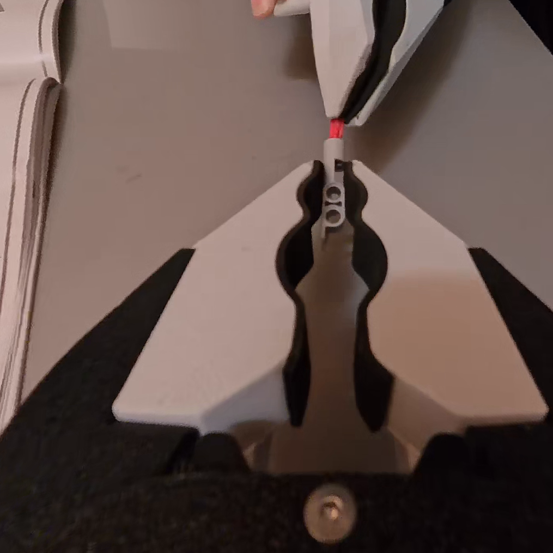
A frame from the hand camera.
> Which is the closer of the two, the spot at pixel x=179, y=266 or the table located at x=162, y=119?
the spot at pixel x=179, y=266
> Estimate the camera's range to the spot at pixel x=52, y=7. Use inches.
about 8.7 inches
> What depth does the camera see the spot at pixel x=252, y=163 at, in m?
about 0.196 meters
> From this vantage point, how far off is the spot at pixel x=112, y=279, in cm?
about 18.2 centimeters
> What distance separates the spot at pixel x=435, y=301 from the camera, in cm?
about 8.2 centimeters
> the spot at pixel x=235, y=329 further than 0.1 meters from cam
no
